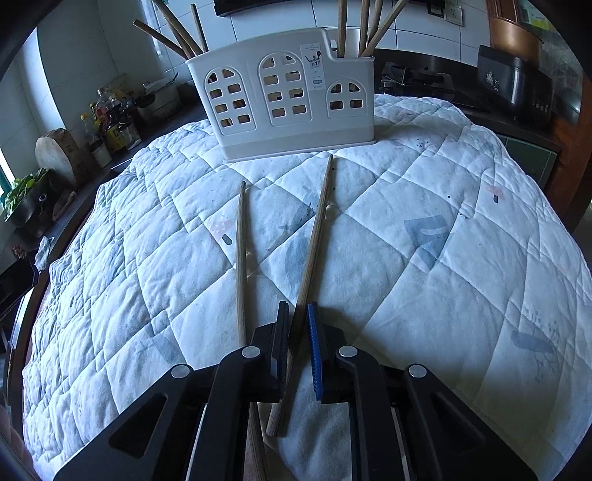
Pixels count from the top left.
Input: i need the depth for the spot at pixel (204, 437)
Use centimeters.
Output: 4.0 centimeters.
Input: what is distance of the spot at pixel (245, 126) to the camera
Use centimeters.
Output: About 22.4 centimeters from the camera.
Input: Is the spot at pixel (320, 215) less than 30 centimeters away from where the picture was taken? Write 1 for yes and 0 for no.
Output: 1
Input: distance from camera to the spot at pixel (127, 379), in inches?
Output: Looks like 4.3 inches.
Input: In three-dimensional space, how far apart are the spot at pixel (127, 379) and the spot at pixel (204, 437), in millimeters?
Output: Looks like 126 millimeters.
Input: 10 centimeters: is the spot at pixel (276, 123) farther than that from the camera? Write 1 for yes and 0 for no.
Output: 1
